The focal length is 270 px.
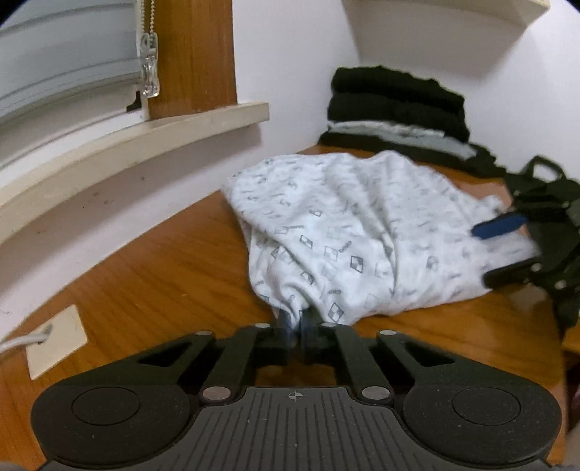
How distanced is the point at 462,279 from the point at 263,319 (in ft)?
0.523

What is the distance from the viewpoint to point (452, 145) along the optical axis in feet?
1.624

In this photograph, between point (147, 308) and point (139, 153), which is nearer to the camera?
point (147, 308)

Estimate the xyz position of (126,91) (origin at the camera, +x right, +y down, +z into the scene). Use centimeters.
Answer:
(-23.9, -21.8, 28.2)

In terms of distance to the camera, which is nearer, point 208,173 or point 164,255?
point 164,255

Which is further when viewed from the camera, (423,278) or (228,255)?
(228,255)

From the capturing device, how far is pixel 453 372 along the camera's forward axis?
2.51 inches

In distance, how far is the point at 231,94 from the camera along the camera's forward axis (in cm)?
32.5

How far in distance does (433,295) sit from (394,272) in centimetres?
3.8

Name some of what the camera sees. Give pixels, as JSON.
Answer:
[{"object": "white cable", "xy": [22, 342]}, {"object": "pale plate", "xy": [58, 342]}]

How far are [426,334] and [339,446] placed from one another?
0.156 m

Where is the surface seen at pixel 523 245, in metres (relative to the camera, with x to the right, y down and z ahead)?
(0.225, -0.002, 0.205)

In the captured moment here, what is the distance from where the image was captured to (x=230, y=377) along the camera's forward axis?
6.9 cm

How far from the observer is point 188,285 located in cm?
21.7

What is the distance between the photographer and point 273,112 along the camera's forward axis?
0.438 m

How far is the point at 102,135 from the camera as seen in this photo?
0.276 meters

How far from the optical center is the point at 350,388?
0.216ft

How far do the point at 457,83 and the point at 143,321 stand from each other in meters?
0.914
